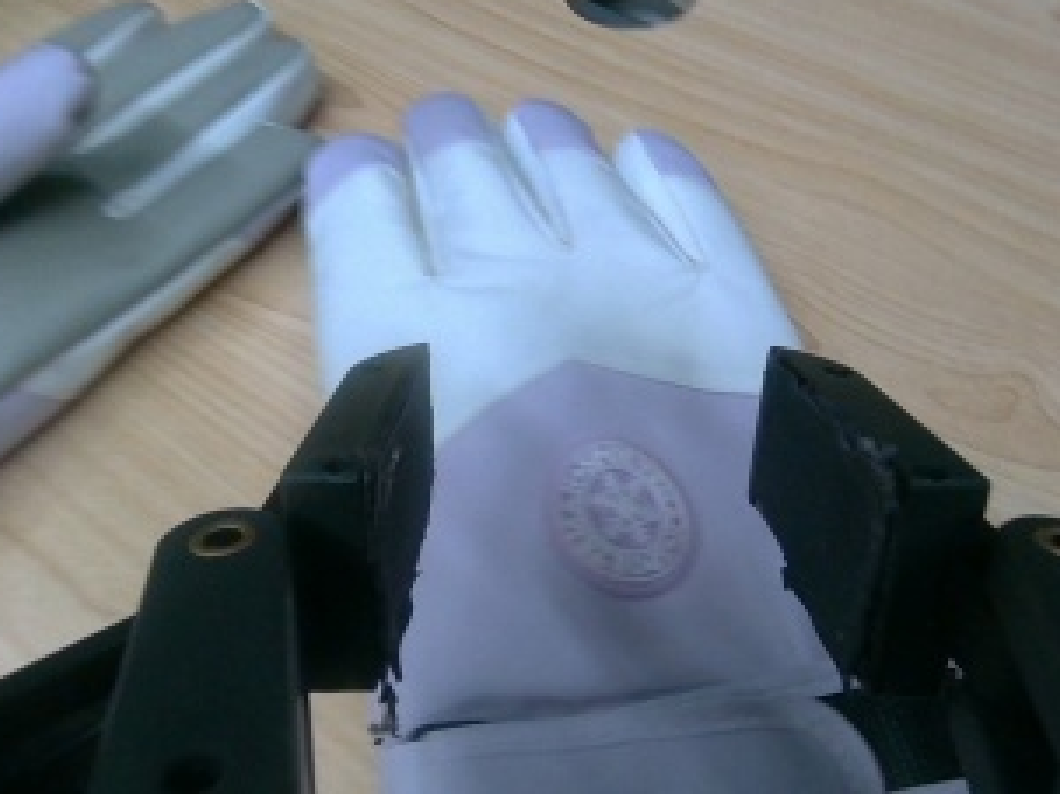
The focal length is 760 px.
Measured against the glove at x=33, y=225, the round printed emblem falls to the right in the image.
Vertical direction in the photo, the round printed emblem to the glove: up.
